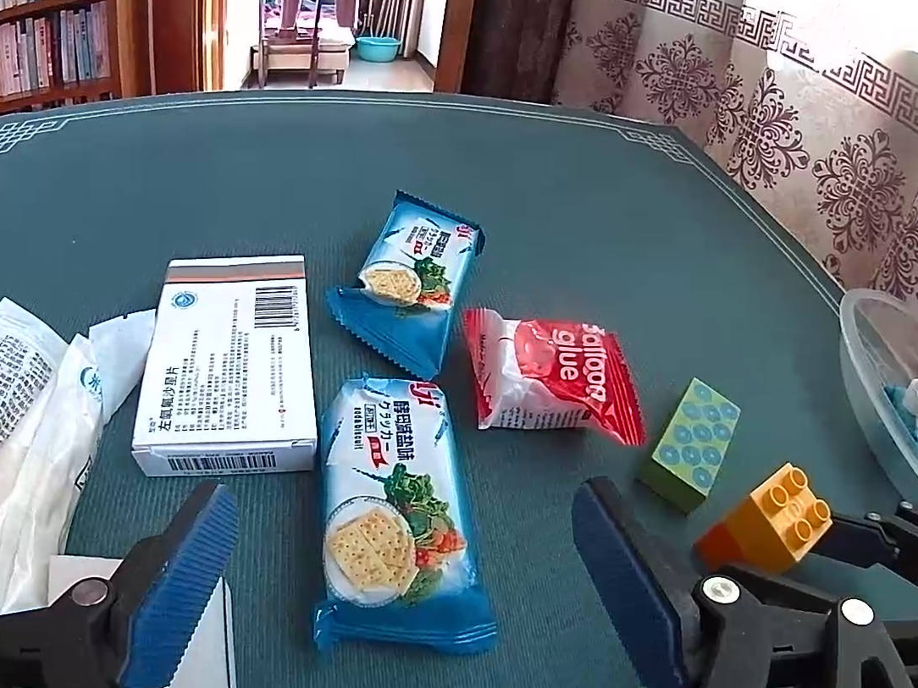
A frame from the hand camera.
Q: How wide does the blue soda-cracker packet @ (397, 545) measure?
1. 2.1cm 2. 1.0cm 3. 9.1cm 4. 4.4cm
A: 4. 4.4cm
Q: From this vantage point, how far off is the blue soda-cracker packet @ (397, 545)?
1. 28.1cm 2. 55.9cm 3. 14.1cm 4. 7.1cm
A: 3. 14.1cm
